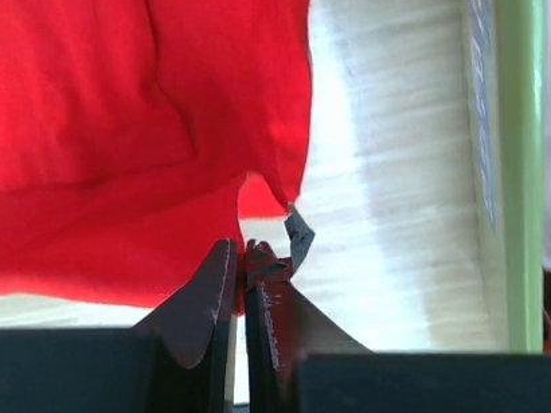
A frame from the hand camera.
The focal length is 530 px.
Input: Find the depth of point 288,307.
A) 14.5 cm B) 22.1 cm C) 9.4 cm D) 33.9 cm
Output: C
Input: What's farther from the viewpoint: point 518,263 or point 163,132?
A) point 518,263 B) point 163,132
Output: B
Input: What is the distance between the camera and point 398,248?
A) 72.4 cm B) 36.3 cm
Output: B
Input: how far away is point 39,168 from the camera in this shot
A) 33.7 cm B) 73.1 cm
Output: A
Input: camera to point 328,11 distance pls
A) 27.6 cm B) 18.0 cm
Output: A
Input: Quick one: depth of point 347,125?
A) 64.9 cm B) 31.4 cm
Output: B
